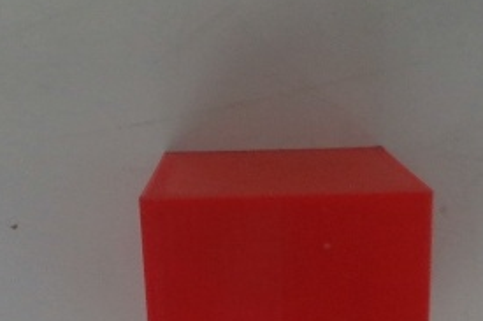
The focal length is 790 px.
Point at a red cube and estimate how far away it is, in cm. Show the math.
Location: (287, 232)
Edge pixels: (147, 308), (428, 300)
Size in pixels = √((428 − 147)² + (308 − 300)²) = 281 px
Real size ≈ 4.5 cm
Depth = focal length × real size ÷ size in pixels = 790 × 4.5 ÷ 281 = 12.7 cm
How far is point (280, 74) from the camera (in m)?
0.17
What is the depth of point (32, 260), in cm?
17.9
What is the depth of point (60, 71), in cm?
16.8
